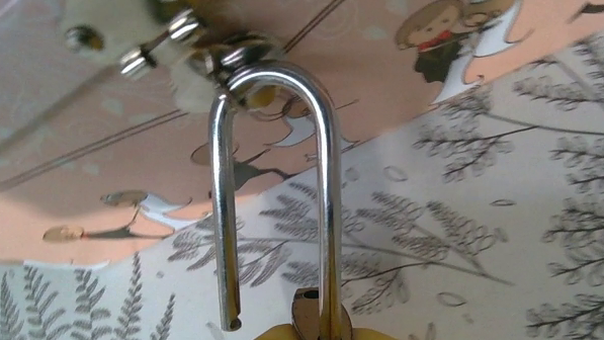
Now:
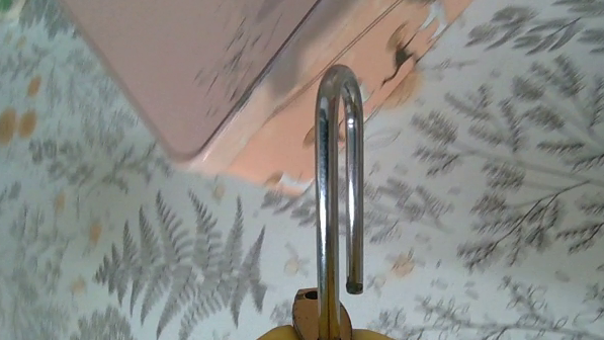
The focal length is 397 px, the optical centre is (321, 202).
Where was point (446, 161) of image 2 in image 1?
[480, 149]
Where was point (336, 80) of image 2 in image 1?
moved
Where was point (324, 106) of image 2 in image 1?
moved
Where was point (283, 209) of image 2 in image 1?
[202, 263]
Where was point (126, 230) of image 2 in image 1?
out of view
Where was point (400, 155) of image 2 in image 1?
[391, 149]
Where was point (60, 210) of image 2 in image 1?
out of view
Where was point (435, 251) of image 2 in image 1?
[481, 324]
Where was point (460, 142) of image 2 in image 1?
[501, 111]
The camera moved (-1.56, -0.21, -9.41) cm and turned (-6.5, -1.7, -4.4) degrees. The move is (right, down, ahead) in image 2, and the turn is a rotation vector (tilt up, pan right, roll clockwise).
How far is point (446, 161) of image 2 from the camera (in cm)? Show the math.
Same point in image 1: (480, 149)
Lens distortion: small
With the camera's turn undone = (480, 149) rotated by (6.5, 1.7, 4.4) degrees = (503, 115)
Shift in x = 503 − 446 = 57 px
Pixels from centre = 503 − 321 = 182 px
Depth = (focal length × move right − pixels from centre × move ahead) ÷ shift = (397 × (-1.56) − 182 × (-9.41)) ÷ 57 = (-619.32 − (-1712.62)) ÷ 57 = 1093.3 ÷ 57 = 19.2 cm
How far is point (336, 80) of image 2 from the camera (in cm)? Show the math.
Same point in image 1: it moved, so can't triangulate
Depth by eye ≈ 7.8 cm
